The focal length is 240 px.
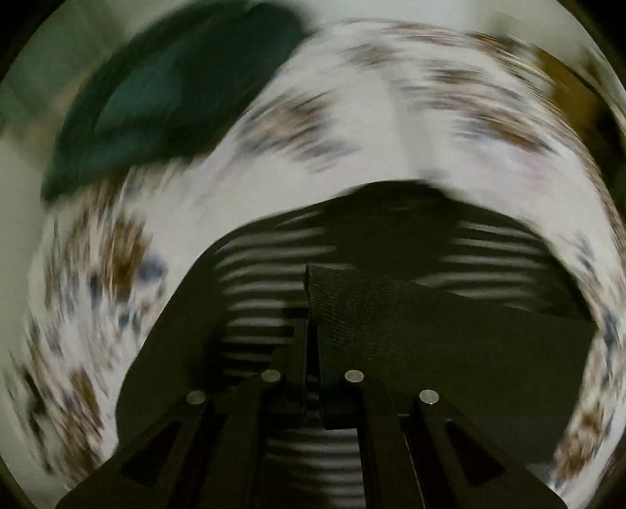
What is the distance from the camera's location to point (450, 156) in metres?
0.149

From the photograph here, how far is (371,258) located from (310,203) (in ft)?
0.177

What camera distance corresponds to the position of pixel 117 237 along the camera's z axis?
6.91 inches

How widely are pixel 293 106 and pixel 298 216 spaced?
125mm

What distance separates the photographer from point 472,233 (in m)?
0.128

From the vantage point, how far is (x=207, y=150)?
0.188 m

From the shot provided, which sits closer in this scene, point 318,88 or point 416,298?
point 416,298

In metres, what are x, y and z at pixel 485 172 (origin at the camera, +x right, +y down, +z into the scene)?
(0.137, -0.073, 0.140)

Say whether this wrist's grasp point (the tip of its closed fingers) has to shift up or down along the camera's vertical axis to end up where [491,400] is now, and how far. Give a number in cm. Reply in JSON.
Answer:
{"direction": "down", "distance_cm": 3.7}

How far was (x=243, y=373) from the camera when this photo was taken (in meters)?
0.119

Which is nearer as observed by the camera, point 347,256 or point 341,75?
point 347,256

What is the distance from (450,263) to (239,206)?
0.472ft

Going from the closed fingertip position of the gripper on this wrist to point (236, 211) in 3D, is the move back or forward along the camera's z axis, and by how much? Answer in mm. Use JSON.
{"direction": "forward", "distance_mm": 30}

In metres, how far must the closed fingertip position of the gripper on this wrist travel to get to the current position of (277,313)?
0.022

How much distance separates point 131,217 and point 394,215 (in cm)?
22.8

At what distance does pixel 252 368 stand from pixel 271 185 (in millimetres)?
121

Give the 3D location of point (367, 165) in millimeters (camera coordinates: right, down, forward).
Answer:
(41, -71, 156)

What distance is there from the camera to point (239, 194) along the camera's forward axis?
16.4 cm

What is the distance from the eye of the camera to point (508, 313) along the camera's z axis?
105 mm

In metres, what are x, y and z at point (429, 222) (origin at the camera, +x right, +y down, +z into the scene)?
(0.075, -0.027, 0.136)

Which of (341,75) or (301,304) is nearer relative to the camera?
(301,304)

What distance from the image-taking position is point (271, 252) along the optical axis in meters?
0.146

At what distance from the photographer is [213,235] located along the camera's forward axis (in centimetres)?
15.6

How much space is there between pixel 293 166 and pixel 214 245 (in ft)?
0.260

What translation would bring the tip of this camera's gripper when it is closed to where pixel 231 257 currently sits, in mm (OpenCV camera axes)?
(-52, -41, 19)
